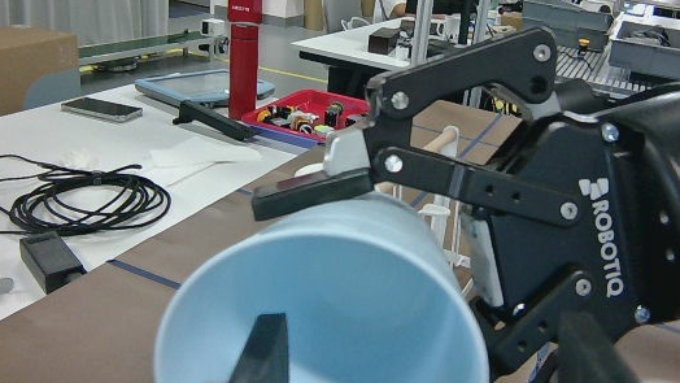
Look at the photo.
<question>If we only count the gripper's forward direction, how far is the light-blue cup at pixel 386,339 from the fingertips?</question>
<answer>0.04 m forward.</answer>
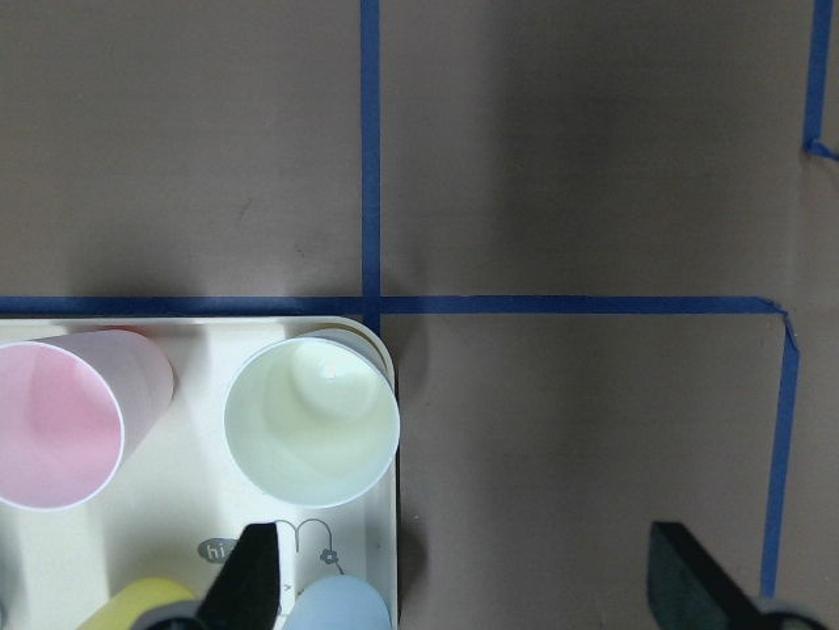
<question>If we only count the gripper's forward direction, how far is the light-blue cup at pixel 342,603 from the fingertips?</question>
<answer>0.15 m forward.</answer>
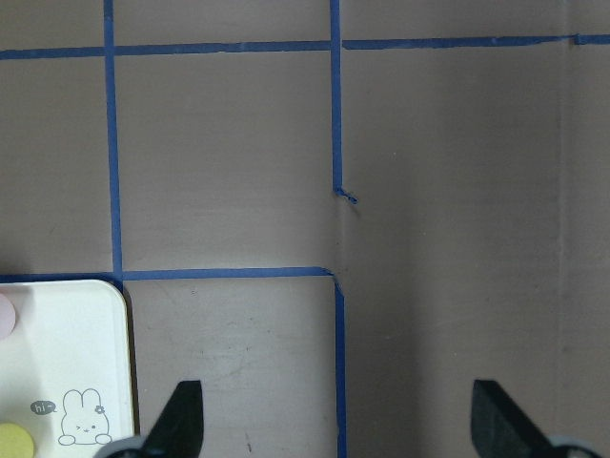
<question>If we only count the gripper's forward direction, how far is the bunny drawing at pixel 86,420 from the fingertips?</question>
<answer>0.31 m forward.</answer>
